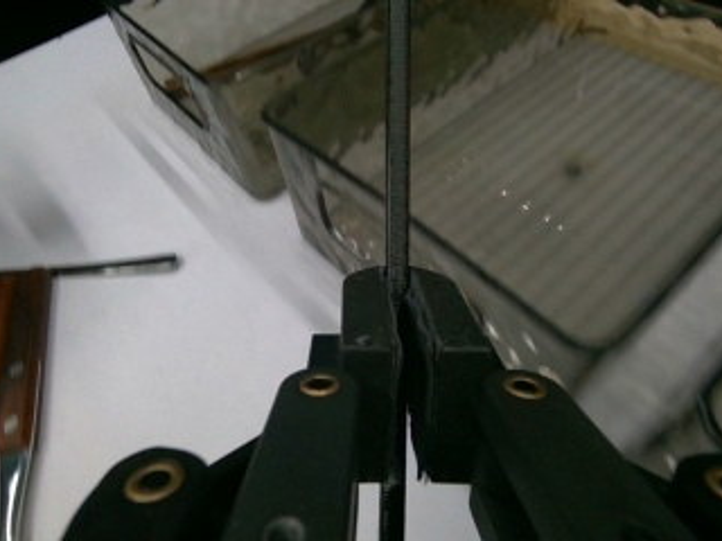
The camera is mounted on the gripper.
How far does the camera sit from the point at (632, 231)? About 234 mm from the camera.
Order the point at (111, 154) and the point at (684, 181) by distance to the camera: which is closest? The nearer one is the point at (684, 181).
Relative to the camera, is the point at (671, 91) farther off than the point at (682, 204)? yes
